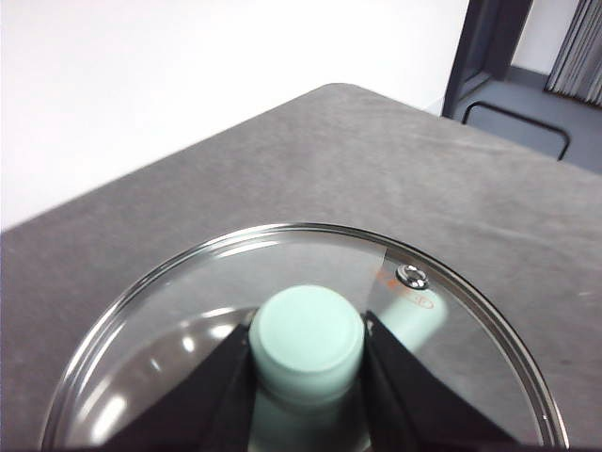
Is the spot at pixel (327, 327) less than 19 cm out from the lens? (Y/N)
Y.
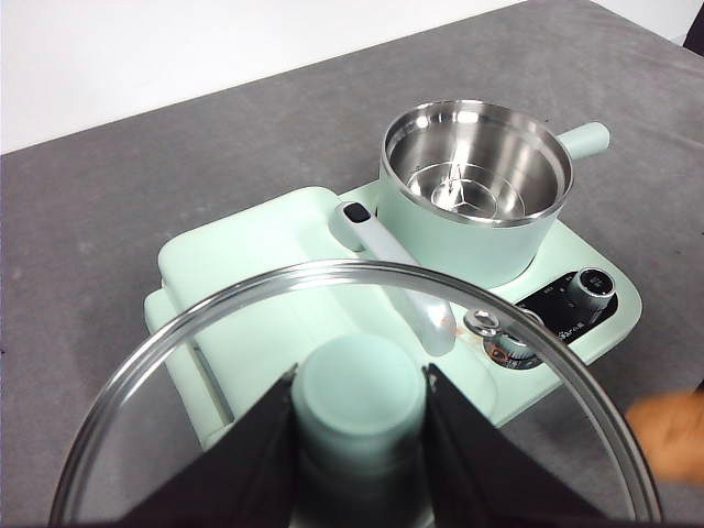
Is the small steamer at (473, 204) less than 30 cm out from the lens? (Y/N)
N.
